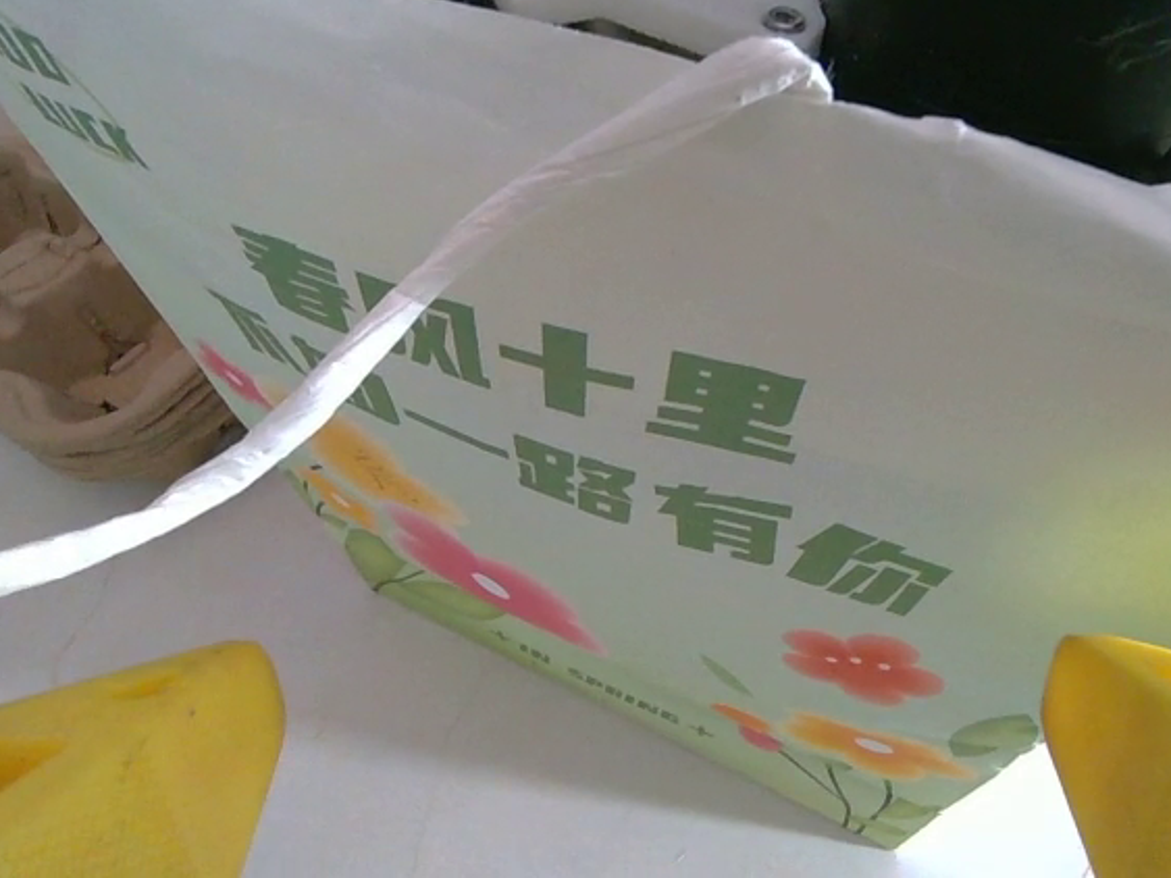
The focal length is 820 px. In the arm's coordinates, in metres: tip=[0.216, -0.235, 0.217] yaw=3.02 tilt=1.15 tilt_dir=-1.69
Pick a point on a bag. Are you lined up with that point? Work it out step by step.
Bag: pixel (666, 421)
Where the gripper would land if it went straight down: below the picture
Gap right in the picture ≈ 0.001 m
Gap up in the picture ≈ 0.033 m
Picture right, in the arm's axes = (cos(yaw), sin(yaw)) = (cos(3.02), sin(3.02)) = (-0.993, 0.121)
Picture up, in the arm's axes = (-sin(yaw), cos(yaw)) = (-0.121, -0.993)
Move = gap right × picture right + gap up × picture up = 0.001 × (-0.993, 0.121) + 0.033 × (-0.121, -0.993) = (-0.005, -0.033) m
Target = tip + move = (0.216, -0.235) + (-0.005, -0.033) = (0.211, -0.268) m
Length of the move = √((-0.005)² + (-0.033)²) = 0.033 m
Lined up (within 0.02 m)? 0.033 ≥ 0.02, so no
